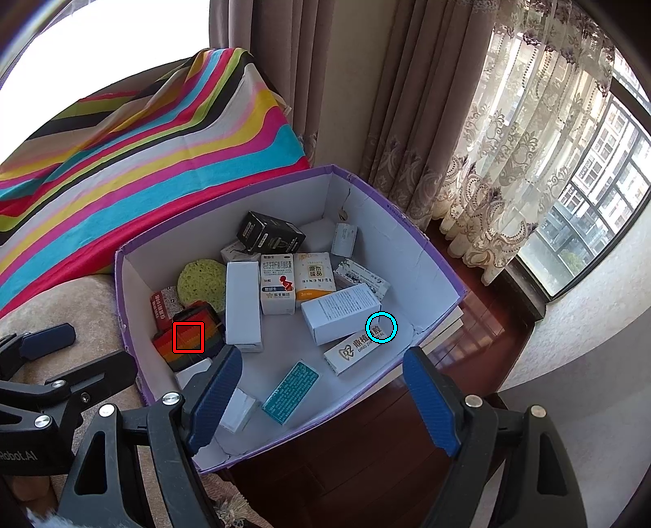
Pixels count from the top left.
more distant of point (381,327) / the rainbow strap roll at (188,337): point (381,327)
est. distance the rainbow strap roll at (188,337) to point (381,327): 234 millimeters
